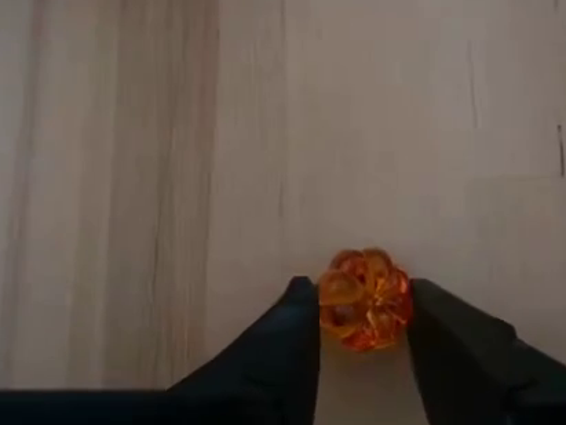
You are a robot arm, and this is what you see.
The Euclidean distance from the tiny orange pumpkin-like trinket at column 365, row 301 to point column 401, row 360 measures 0.8 inches.
Along the camera's viewing axis, point column 189, row 193 is 4.5 inches out.
The camera sees the tiny orange pumpkin-like trinket at column 365, row 301 at a depth of 3.6 inches.
Along the camera's viewing axis, point column 163, row 46 is 4.7 inches out.
Looking through the camera, point column 305, row 228 is about 4.3 inches away.
